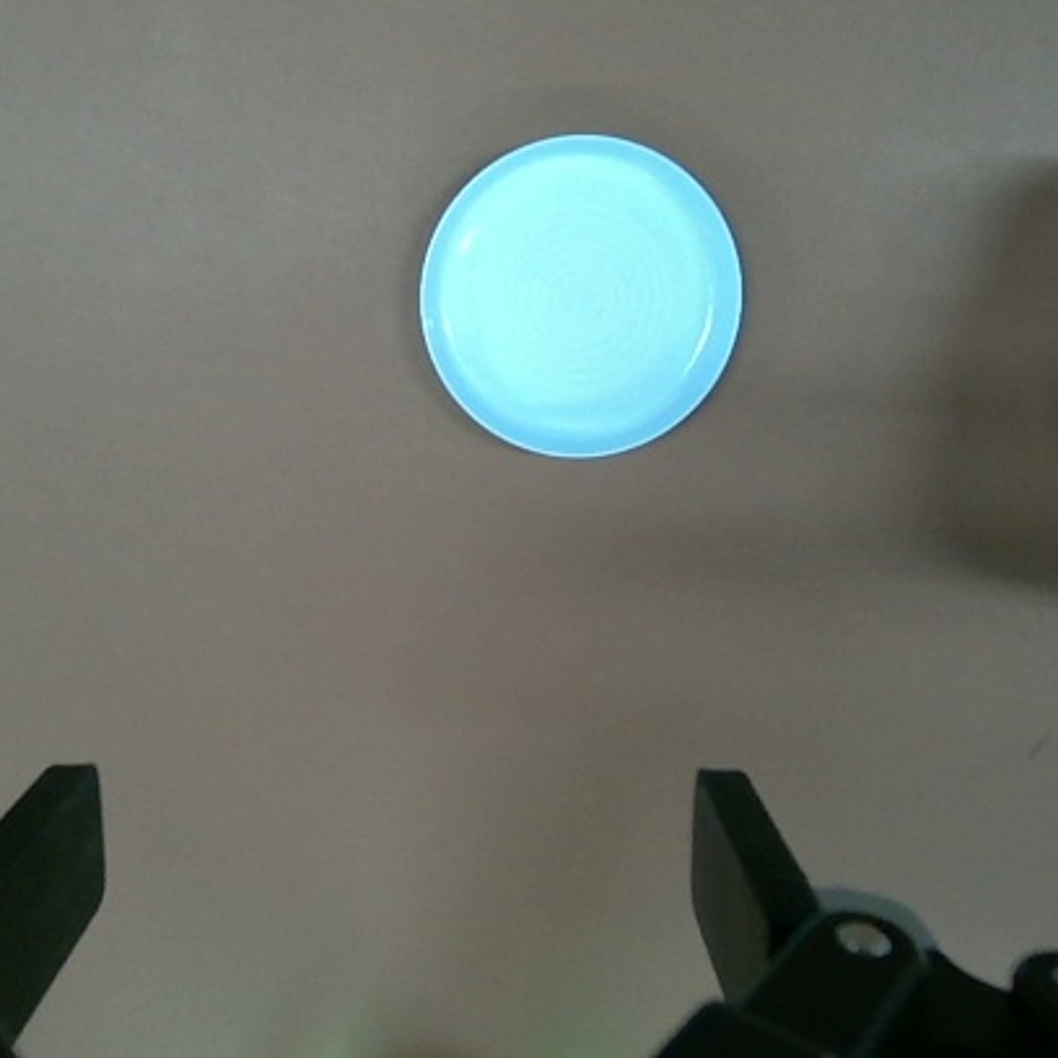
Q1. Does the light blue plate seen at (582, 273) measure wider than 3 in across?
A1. yes

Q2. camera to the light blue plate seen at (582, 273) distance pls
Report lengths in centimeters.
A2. approximately 59.3 cm

